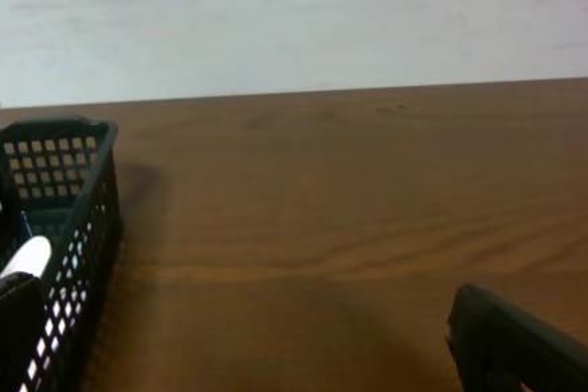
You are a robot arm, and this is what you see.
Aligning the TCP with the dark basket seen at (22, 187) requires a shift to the left.
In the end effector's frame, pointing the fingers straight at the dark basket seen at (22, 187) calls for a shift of 20 centimeters left and 12 centimeters down.
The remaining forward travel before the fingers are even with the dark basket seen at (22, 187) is 27 centimeters.
